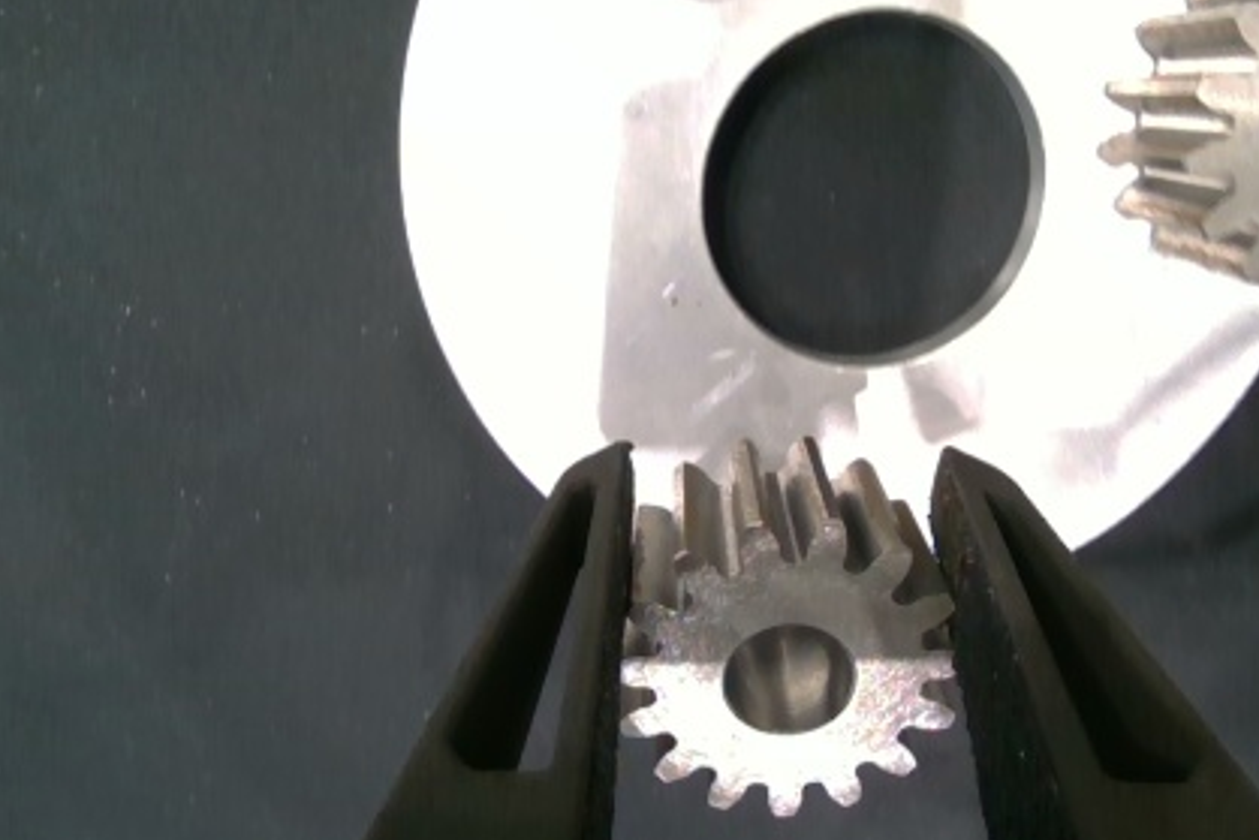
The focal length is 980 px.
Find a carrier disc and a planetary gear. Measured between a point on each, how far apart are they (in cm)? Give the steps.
Carrier disc: at (549, 272), depth ~ 14.5 cm
Planetary gear: at (787, 645), depth ~ 11.5 cm
Offset in the image plane ~ 6.1 cm
Depth offset = 14.5 - 11.5 = 3.0 cm
Total distance = sqrt(offset in the image plane**2 + depth offset**2) = sqrt(6.1**2 + 3.0**2) = 6.8 cm
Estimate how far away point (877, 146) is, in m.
0.145
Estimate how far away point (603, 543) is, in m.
0.103
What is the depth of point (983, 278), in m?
0.154
